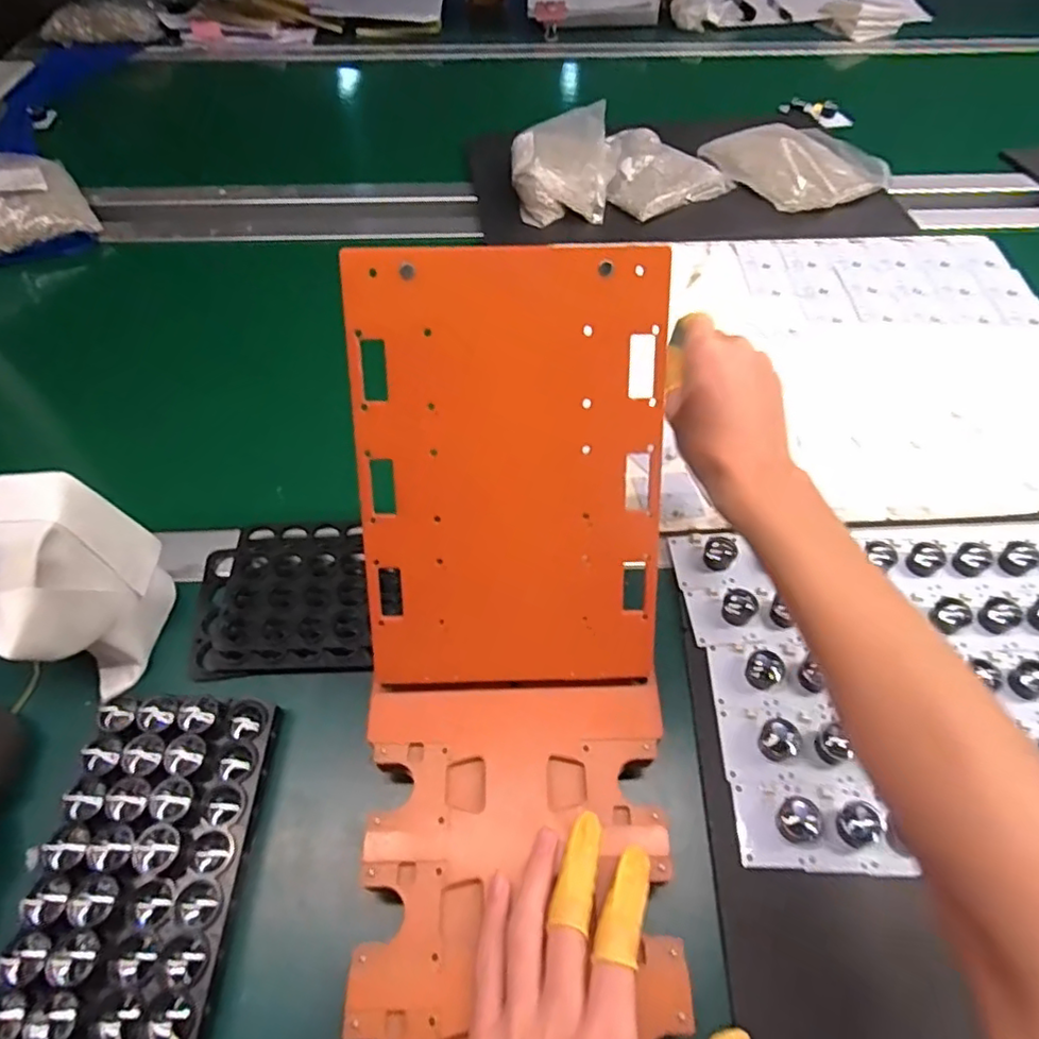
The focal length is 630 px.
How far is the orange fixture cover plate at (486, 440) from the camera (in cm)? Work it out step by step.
Endpoints: (505, 246), (505, 685)
Real size ≈ 23.4 cm
Apparent size = 685 - 246 = 439 px
Depth = focal length × real size / apparent size = 630 × 23.4 / 439 = 33.6 cm
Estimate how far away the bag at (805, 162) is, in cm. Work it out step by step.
Endpoints: (698, 148), (890, 177)
Real size ≈ 23.6 cm
Apparent size = √((890 - 698)² + (177 - 148)²) = 194 px
Depth = focal length × real size / apparent size = 630 × 23.6 / 194 = 76.6 cm
